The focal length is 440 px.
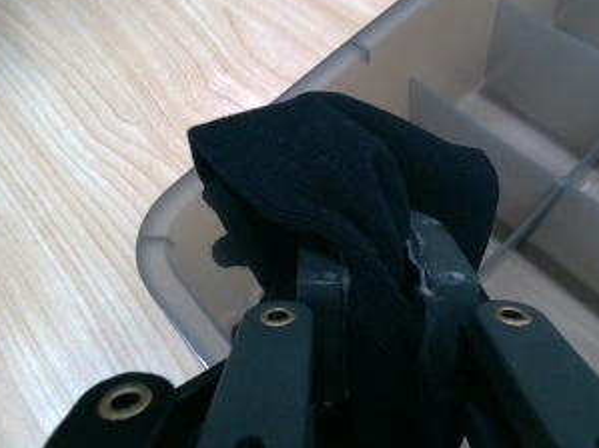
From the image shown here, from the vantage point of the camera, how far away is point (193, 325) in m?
0.122

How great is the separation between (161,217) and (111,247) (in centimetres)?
11.2

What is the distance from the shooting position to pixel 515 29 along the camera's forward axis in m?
0.189

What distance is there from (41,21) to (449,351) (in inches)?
14.35

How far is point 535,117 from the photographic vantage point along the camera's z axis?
0.214 meters

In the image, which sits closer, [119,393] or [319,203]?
[119,393]

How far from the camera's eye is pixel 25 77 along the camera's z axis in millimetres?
301

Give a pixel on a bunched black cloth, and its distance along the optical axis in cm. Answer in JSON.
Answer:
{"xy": [351, 187], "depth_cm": 8.3}

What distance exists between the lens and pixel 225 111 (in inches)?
10.10

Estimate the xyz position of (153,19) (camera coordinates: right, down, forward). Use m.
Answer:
(-0.098, -0.139, 0.302)

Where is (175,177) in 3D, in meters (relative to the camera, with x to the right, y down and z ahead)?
(-0.067, -0.026, 0.244)

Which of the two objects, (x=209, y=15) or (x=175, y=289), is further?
(x=209, y=15)

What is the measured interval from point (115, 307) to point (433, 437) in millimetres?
181

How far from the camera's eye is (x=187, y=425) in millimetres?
63

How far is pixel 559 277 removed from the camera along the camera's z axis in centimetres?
18.1

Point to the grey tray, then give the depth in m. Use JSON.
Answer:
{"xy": [171, 257], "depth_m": 0.134}

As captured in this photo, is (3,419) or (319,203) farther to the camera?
(3,419)

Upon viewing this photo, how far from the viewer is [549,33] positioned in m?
0.178

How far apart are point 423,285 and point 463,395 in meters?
0.021
